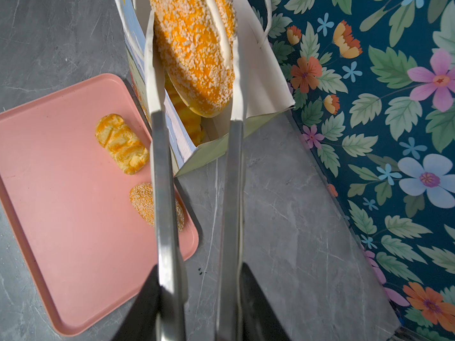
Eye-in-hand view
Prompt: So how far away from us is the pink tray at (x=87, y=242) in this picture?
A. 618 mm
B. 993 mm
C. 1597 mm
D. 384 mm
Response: D.

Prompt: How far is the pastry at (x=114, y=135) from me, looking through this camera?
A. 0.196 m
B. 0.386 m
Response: B.

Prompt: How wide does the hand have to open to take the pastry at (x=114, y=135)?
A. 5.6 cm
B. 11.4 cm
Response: A.

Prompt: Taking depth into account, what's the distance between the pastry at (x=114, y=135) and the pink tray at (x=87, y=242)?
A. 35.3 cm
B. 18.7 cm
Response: B.

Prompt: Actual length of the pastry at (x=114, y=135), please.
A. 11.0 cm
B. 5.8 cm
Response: A.

